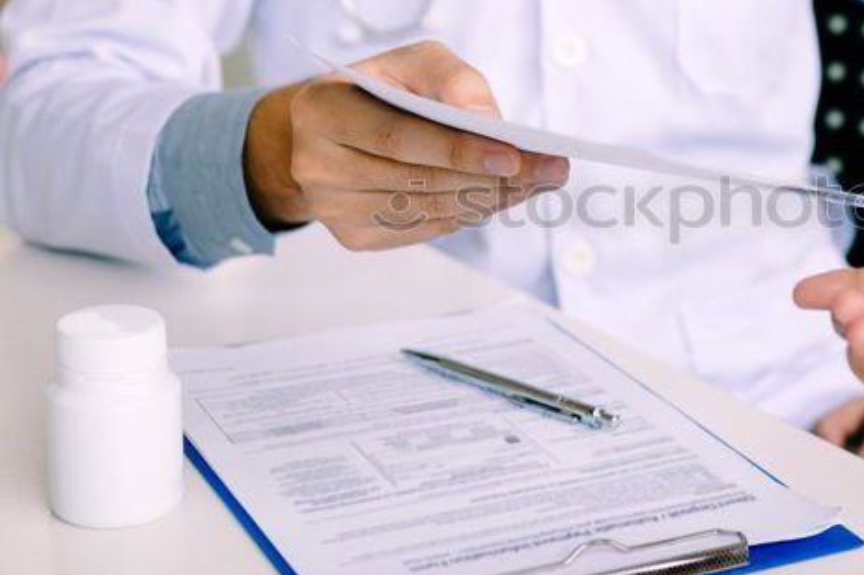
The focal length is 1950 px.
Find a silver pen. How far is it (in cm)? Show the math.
Location: (517, 391)
Edges: (404, 351), (618, 422)
Size in pixels = √((618 − 404)² + (422 − 351)²) = 225 px
True size ≈ 9.9 cm
Distance = focal length × true size ÷ size in pixels = 1950 × 9.9 ÷ 225 = 85.8 cm
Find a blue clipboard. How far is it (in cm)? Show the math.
Location: (756, 557)
Edges: (236, 518), (857, 546)
Size in pixels = √((857 − 236)² + (546 − 518)²) = 622 px
True size ≈ 23.7 cm
Distance = focal length × true size ÷ size in pixels = 1950 × 23.7 ÷ 622 = 74.3 cm
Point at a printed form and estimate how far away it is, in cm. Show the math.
Location: (458, 456)
Edges: (189, 434), (833, 512)
Size in pixels = √((833 − 189)² + (512 − 434)²) = 649 px
True size ≈ 26.4 cm
Distance = focal length × true size ÷ size in pixels = 1950 × 26.4 ÷ 649 = 79.3 cm
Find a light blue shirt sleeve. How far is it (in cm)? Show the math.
Location: (206, 182)
Edges: (206, 94), (206, 266)
Size in pixels = 266 − 94 = 172 px
True size ≈ 9.0 cm
Distance = focal length × true size ÷ size in pixels = 1950 × 9.0 ÷ 172 = 102.0 cm
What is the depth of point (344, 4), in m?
1.222
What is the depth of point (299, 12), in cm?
125.6
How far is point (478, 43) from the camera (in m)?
1.231
